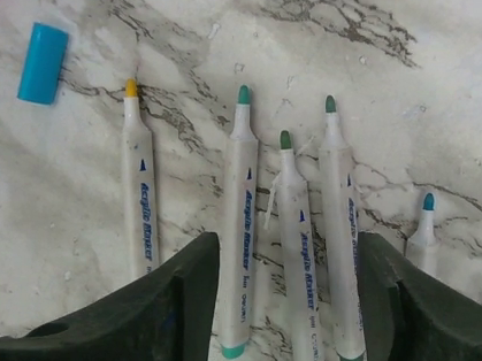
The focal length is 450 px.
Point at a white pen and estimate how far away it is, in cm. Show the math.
Pixel: (242, 148)
Edge pixels: (232, 358), (245, 87)
Apparent span = √((245 - 232)² + (358 - 87)²) = 271 px
True span ≈ 11.1 cm
Depth = focal length · true span / apparent span = 450 · 11.1 / 271 = 18.4 cm
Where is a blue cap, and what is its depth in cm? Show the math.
Pixel: (47, 45)
Edge pixels: (34, 102), (51, 27)
Apparent span = √((51 - 34)² + (102 - 27)²) = 77 px
True span ≈ 3.0 cm
Depth = focal length · true span / apparent span = 450 · 3.0 / 77 = 17.5 cm
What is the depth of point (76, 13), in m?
0.178
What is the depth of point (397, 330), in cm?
8.5
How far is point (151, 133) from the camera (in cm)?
18.2
